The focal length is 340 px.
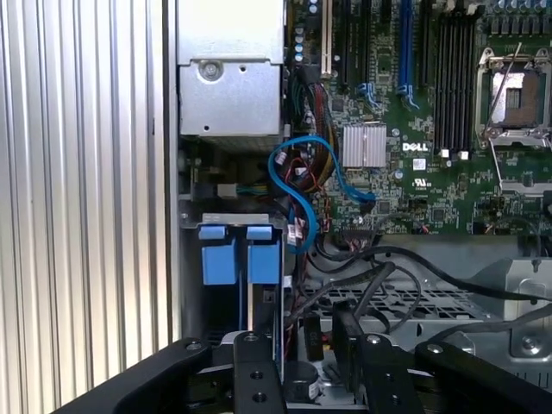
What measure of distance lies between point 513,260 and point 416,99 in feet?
0.585

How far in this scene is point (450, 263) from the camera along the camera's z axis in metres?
0.378

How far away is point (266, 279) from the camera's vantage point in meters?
0.230

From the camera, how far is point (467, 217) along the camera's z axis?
14.30 inches

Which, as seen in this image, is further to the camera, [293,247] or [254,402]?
[293,247]

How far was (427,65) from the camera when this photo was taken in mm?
343

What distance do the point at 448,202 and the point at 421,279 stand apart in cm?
9.0

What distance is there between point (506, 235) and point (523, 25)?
8.47 inches

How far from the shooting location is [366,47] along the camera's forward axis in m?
0.344

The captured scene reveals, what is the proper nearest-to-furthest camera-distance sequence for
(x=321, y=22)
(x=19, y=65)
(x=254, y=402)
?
(x=254, y=402) < (x=321, y=22) < (x=19, y=65)

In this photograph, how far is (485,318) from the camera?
0.292 metres

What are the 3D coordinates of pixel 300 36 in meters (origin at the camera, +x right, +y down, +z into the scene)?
(0.025, -0.175, 0.339)

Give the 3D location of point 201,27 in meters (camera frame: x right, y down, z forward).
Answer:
(-0.045, -0.113, 0.207)

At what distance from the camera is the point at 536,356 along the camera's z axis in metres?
0.289

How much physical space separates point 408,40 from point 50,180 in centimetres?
40.5

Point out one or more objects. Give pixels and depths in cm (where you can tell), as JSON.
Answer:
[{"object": "thin blue wire", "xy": [297, 194]}, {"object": "disk", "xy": [263, 263], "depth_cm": 22.9}]

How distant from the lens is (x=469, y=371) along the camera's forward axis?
3.84 inches

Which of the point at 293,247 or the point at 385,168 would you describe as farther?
the point at 385,168
